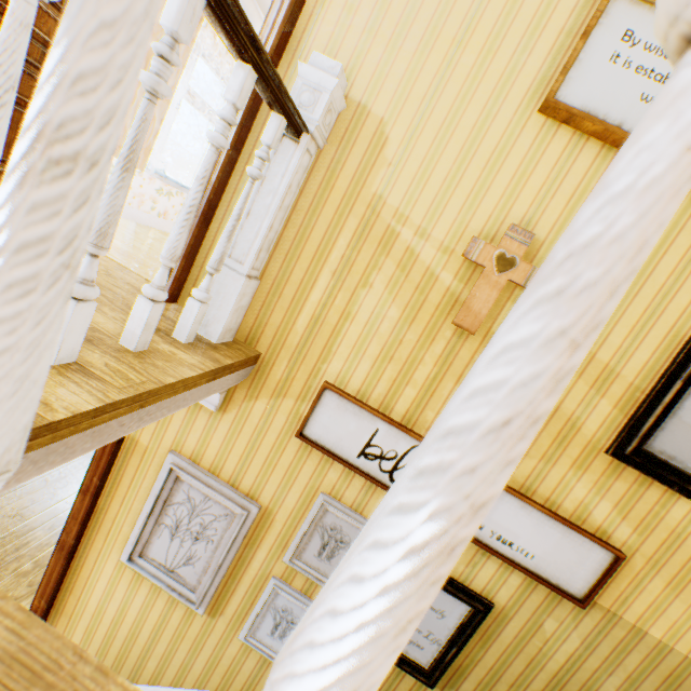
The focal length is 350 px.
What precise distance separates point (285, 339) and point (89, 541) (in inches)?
89.7

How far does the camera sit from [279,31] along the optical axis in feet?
6.33

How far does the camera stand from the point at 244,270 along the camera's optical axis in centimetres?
194

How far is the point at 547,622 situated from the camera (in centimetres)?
214

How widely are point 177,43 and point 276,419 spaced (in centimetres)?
188

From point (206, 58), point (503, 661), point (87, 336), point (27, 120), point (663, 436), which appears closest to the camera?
point (27, 120)

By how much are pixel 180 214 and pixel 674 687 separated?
3715 millimetres

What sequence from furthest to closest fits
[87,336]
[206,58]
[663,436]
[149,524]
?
[206,58], [149,524], [663,436], [87,336]

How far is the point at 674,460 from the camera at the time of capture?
75.0 inches

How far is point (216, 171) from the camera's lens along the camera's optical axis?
81.8 inches

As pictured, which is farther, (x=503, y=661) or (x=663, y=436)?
(x=503, y=661)

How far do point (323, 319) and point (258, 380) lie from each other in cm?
60

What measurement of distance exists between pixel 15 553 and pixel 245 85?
5063mm

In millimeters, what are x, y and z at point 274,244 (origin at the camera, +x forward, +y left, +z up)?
(2168, 444, 633)

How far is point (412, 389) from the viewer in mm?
2123

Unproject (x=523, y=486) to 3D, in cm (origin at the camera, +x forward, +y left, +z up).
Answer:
(208, -107, -85)

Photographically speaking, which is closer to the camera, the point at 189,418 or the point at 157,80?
the point at 157,80

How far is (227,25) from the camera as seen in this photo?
1.07m

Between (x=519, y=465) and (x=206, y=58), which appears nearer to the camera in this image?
(x=519, y=465)

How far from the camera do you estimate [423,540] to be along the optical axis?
203mm

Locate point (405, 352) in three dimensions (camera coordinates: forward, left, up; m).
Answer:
(2.11, -0.37, -0.04)

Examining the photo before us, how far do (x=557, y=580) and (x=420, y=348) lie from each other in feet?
5.31

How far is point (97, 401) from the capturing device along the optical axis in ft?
3.52
